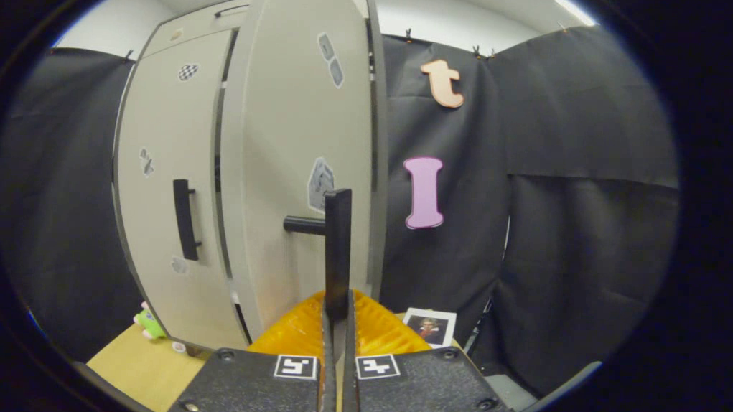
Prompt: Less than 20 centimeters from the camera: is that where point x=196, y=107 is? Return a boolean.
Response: true

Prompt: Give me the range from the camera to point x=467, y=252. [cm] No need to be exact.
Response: 55

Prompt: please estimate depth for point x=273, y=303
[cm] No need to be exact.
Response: 11

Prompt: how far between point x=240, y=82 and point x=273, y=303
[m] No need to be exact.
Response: 0.13

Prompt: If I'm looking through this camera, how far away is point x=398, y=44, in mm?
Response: 412

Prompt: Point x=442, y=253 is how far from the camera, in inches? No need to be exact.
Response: 21

